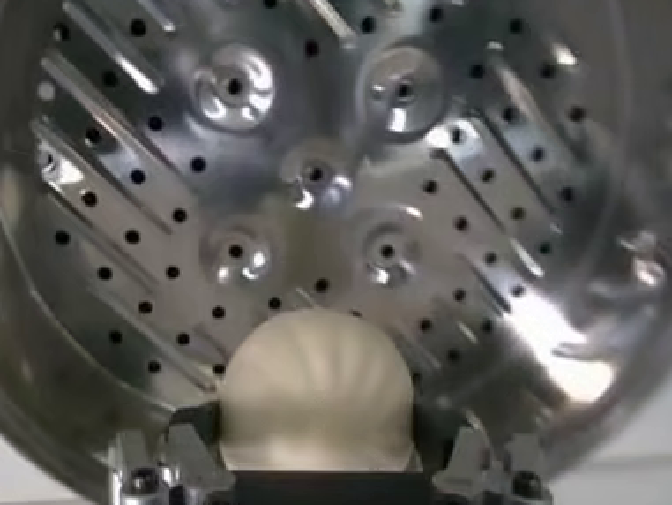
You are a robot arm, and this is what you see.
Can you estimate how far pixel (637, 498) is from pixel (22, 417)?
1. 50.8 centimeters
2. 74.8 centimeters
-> 1.
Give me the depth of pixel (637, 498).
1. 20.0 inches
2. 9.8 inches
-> 1.
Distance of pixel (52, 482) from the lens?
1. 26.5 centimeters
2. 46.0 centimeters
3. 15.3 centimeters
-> 2.
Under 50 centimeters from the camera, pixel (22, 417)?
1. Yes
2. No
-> 1.
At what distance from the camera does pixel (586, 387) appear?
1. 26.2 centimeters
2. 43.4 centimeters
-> 1.
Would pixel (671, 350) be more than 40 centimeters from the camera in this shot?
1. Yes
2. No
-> 2.
